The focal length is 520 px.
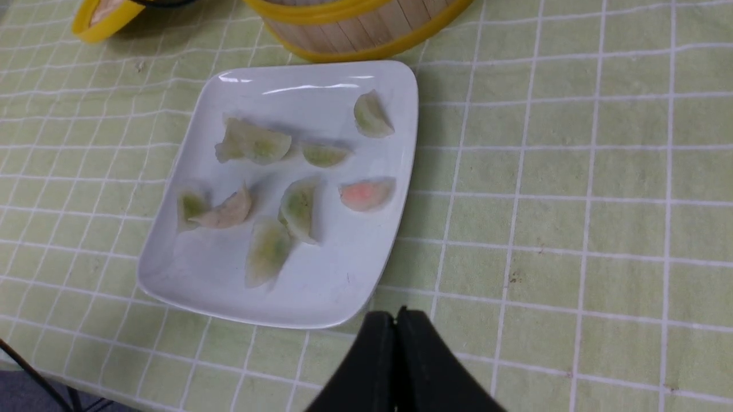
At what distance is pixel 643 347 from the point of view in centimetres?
31.0

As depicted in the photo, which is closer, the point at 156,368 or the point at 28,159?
the point at 156,368

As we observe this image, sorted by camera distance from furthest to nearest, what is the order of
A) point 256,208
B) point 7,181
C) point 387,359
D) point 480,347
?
point 7,181, point 256,208, point 480,347, point 387,359

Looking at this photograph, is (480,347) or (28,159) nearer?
(480,347)

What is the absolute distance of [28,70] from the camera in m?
0.713

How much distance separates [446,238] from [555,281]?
0.268ft

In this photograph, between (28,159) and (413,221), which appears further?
(28,159)

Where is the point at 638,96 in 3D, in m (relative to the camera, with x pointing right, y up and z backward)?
(0.185, 0.085, -0.371)

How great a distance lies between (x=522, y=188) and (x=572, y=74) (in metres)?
0.099

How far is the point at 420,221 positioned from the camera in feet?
1.307

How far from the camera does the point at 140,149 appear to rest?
1.830 ft

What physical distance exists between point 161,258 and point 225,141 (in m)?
0.122

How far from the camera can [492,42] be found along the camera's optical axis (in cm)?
43.7

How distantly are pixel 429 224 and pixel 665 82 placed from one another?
0.635 feet

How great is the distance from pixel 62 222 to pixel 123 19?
22.4 cm

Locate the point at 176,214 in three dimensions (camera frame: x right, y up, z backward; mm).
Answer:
(-183, 1, -473)

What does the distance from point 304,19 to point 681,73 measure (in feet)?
0.961

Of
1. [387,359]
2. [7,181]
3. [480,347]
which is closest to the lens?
[387,359]

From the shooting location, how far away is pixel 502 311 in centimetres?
34.9

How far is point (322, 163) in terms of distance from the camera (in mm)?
444

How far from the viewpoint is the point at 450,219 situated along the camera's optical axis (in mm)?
390

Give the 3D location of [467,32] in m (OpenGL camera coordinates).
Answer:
(0.077, 0.158, -0.449)

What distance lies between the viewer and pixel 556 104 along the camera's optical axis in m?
0.393
